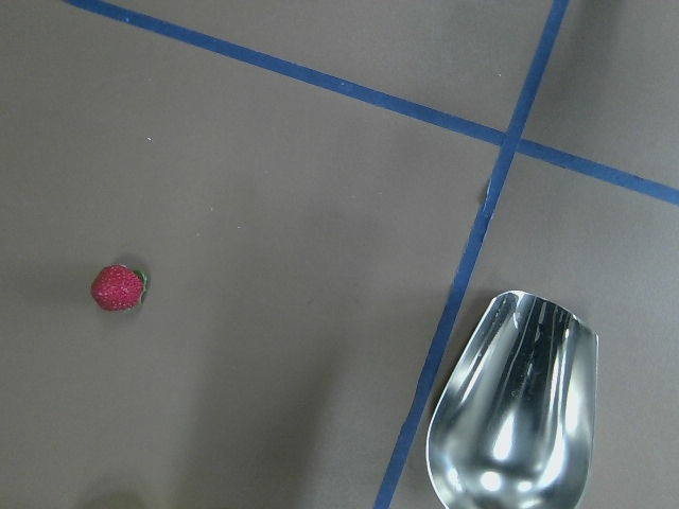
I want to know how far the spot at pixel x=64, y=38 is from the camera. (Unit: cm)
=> Approx. 35.7 cm.
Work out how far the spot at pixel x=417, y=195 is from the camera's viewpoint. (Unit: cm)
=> Approx. 34.0 cm.
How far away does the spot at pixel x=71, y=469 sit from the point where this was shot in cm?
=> Approx. 34.6 cm.
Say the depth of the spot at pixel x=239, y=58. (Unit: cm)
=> Approx. 34.9 cm.
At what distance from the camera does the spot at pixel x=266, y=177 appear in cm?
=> Approx. 34.6 cm.
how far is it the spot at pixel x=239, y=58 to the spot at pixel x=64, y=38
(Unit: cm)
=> Approx. 13.1 cm.
